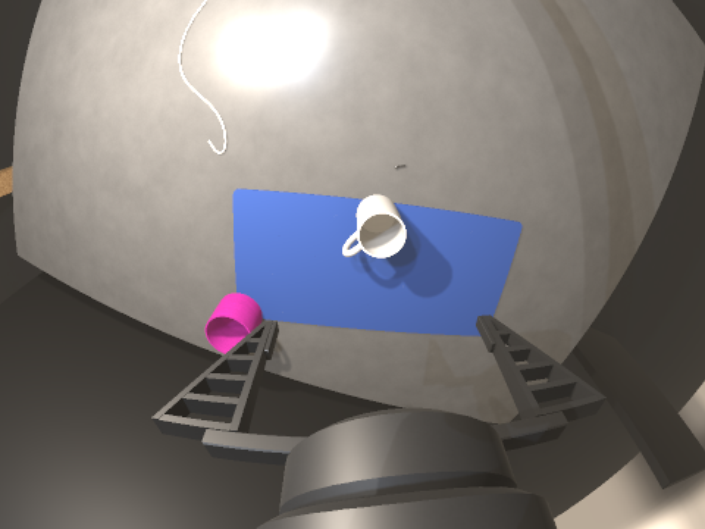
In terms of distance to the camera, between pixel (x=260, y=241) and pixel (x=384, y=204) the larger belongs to pixel (x=260, y=241).
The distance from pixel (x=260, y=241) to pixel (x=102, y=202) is 35.3 centimeters.
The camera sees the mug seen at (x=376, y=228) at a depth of 52.8 centimeters.
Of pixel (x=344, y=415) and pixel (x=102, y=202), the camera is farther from pixel (x=344, y=415).
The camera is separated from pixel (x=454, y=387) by 69.9 centimeters.
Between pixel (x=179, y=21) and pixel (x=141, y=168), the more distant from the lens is pixel (x=141, y=168).
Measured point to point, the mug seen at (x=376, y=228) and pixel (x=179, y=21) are 49.3 centimeters apart.
